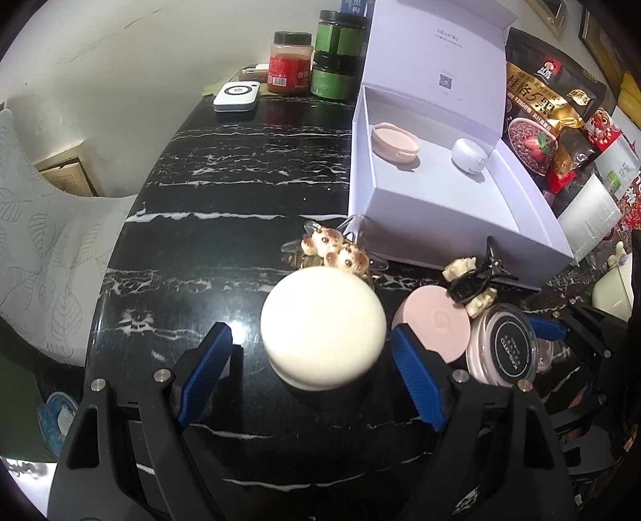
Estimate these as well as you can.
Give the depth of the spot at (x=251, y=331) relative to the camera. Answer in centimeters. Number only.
13.5
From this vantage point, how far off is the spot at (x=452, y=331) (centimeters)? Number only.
12.4
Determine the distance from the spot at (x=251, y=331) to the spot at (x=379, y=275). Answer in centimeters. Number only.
9.1
